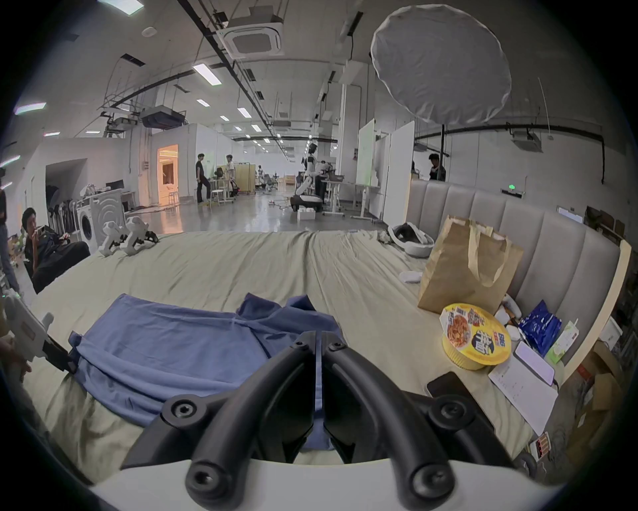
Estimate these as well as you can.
Operator: Could you estimate how far the spot at [336, 99] is from the camera (feet)? Reply in plain English.
Robot: Along the camera's viewing axis, the spot at [336, 99] is 17.3 feet out.
Operator: Could you estimate how far the spot at [249, 187] is from the camera (feet)? Reply in plain English.
Robot: Along the camera's viewing axis, the spot at [249, 187] is 20.5 feet out.
Operator: Could you estimate how far the spot at [231, 255] is from the camera (feet)? Reply in plain English.
Robot: Along the camera's viewing axis, the spot at [231, 255] is 2.2 feet out.
